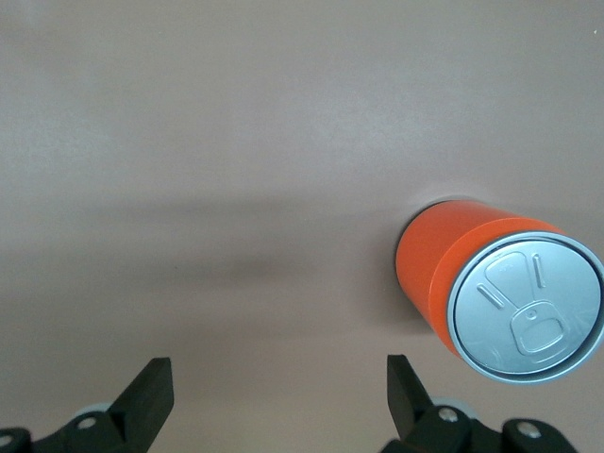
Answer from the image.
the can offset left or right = 21 centimeters right
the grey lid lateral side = right
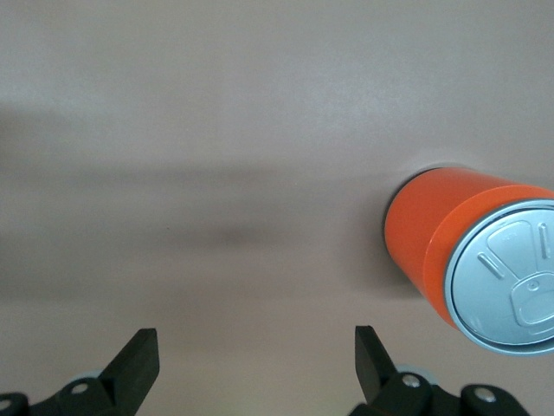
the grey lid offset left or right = 23 centimeters right
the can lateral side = right
